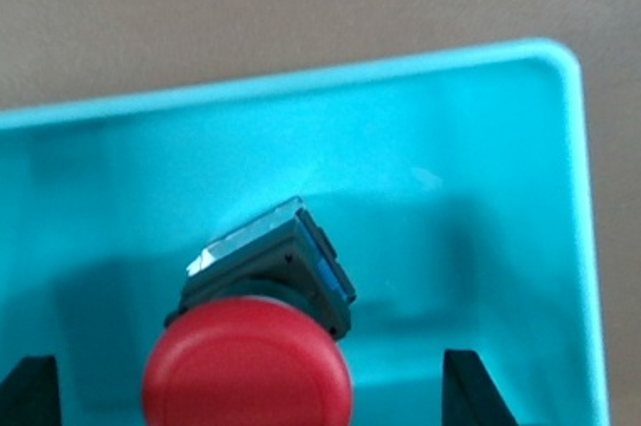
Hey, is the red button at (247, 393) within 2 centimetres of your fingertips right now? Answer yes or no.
no
